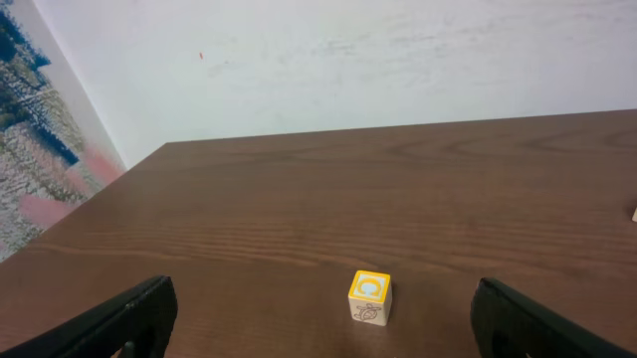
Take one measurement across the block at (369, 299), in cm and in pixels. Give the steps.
True size ~ 4.1 cm
Edges: (366, 323), (374, 273)
Size in pixels = sqrt((374 - 366)**2 + (323 - 273)**2) = 51 px
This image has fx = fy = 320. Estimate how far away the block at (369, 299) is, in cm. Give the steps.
Distance from the camera = focal length * true size / size in pixels = 320 * 4.1 / 51 = 25.7 cm
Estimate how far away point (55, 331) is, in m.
0.061
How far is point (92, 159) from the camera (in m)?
0.782
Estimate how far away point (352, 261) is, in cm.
33.3
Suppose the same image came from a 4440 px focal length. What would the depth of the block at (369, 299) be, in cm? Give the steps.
Distance from the camera = focal length * true size / size in pixels = 4440 * 4.1 / 51 = 356.9 cm
